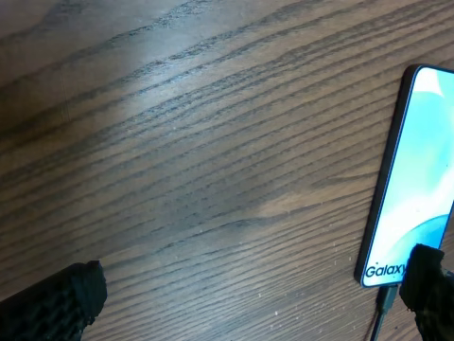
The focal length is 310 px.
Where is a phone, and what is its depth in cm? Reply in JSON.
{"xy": [443, 96], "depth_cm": 19.8}
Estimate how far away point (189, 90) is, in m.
0.15
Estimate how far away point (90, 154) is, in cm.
13.8
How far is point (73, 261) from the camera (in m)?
0.15
